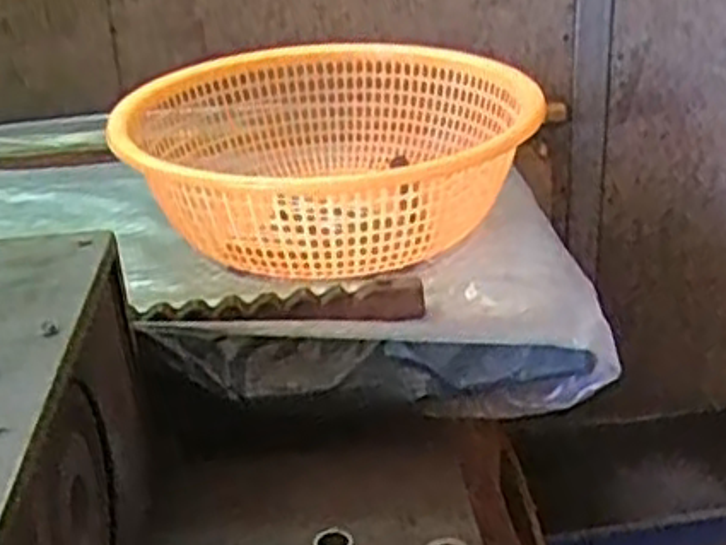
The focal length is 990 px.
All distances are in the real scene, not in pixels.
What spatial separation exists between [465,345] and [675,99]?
2.288 ft

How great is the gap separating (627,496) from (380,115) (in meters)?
0.73

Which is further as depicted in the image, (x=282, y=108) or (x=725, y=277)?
(x=725, y=277)

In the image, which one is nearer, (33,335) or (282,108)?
(33,335)

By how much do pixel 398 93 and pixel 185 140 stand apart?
24.4 cm

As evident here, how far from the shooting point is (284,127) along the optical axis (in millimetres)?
1148

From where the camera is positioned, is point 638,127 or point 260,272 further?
point 638,127

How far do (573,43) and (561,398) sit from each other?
2.011 ft

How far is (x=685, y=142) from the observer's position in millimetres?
1362

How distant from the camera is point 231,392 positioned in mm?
791

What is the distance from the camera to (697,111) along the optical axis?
4.413ft

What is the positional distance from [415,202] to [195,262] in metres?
0.22

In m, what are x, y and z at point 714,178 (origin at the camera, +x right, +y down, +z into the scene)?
(0.488, -0.130, 1.386)

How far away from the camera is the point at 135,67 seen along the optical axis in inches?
53.86

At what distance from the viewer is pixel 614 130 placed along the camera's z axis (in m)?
1.34

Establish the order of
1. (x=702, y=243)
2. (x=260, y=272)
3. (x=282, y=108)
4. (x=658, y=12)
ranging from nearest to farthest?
(x=260, y=272) < (x=282, y=108) < (x=658, y=12) < (x=702, y=243)

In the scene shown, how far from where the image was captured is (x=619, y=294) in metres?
1.43

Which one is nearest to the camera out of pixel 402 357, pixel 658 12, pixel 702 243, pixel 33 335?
pixel 33 335

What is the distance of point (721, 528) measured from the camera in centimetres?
132.0

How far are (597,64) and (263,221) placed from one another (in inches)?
25.59

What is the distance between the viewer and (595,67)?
51.16 inches

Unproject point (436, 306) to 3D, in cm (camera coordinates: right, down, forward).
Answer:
(6.1, 2.9, 82.6)

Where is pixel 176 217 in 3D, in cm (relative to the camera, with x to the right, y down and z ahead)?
(-16.5, -4.8, 87.7)
